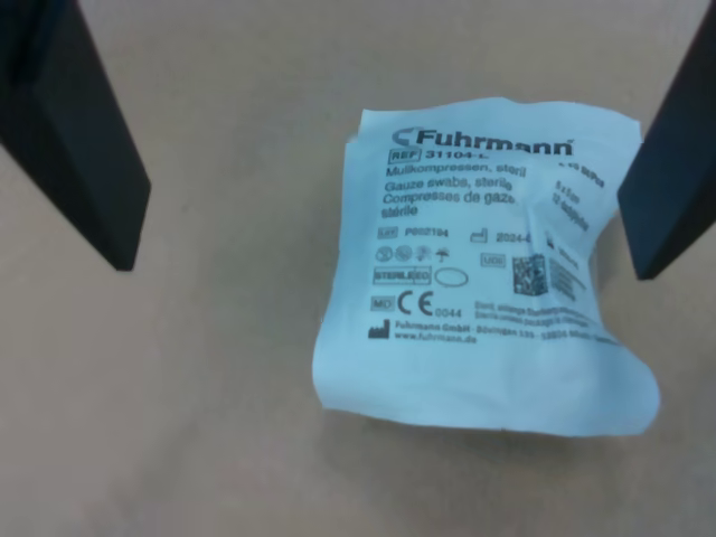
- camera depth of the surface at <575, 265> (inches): 5.9
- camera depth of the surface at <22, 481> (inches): 6.0
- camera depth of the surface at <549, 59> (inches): 8.2
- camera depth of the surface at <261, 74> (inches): 8.0
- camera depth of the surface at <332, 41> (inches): 8.2
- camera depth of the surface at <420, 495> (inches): 6.0
